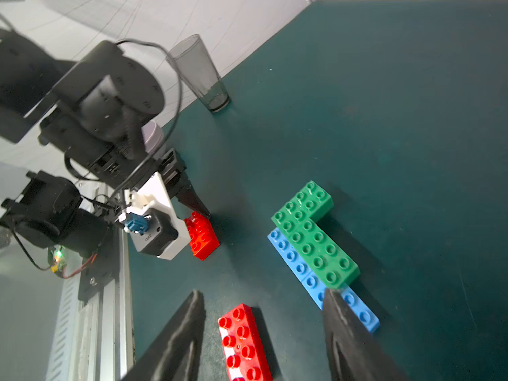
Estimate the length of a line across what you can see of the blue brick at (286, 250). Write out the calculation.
Actual size ≈ 6.2 cm
Opposite edges: (272, 231), (305, 276)
Size in the image = √((305 − 272)² + (276 − 231)²) = 56 px
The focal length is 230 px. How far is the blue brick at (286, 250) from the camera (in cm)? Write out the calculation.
Distance from the camera = focal length × actual size ÷ size in the image = 230 × 6.2 ÷ 56 = 25.5 cm
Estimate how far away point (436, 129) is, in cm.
28.8
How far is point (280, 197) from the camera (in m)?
0.322
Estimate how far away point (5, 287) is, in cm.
48.4
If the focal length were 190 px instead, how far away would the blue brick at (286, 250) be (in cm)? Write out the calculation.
Distance from the camera = focal length × actual size ÷ size in the image = 190 × 6.2 ÷ 56 = 21.0 cm
